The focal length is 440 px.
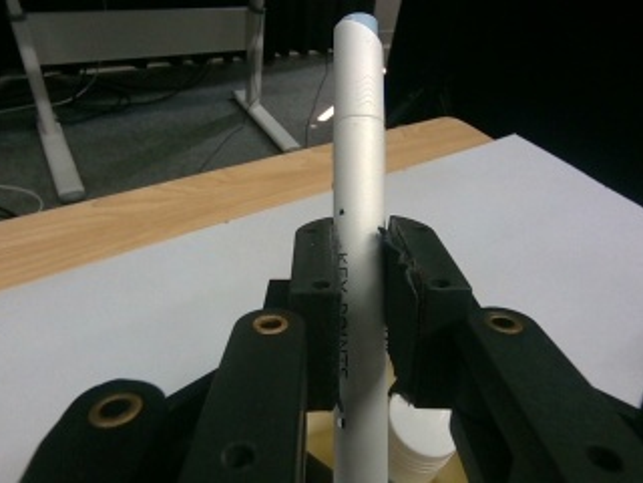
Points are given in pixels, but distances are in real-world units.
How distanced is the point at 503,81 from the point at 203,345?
3.394 ft

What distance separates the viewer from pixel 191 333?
0.270 metres

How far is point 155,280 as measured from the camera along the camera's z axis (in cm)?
29.7

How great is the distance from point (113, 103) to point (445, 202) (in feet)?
5.616

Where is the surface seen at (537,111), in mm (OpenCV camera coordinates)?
(480, -288, 969)

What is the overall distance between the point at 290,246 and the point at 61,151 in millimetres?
1365

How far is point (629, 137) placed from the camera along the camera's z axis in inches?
31.38

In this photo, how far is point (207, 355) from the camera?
0.260m

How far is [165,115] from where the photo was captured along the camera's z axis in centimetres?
173.8

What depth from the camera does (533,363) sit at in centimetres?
6.1

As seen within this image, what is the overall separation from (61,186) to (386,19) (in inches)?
87.83

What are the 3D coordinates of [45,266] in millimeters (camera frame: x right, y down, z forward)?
(-203, 18, 317)

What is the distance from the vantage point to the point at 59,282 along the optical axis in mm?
283

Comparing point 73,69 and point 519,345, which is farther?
point 73,69

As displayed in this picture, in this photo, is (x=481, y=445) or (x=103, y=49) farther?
(x=103, y=49)

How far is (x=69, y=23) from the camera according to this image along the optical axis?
4.390 ft

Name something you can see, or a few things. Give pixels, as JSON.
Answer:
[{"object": "white pen", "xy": [360, 232]}]

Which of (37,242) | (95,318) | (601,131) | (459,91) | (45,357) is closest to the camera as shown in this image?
(45,357)
